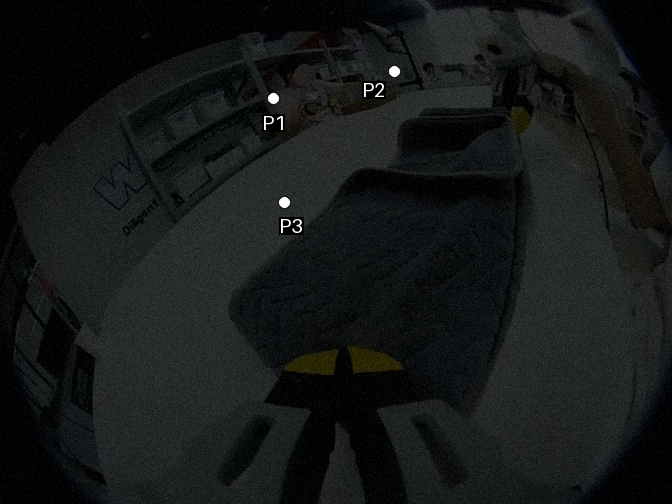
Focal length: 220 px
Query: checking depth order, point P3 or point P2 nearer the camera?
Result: Point P3.
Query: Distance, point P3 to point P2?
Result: Approx. 503 cm.
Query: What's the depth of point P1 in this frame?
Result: Approx. 212 cm.
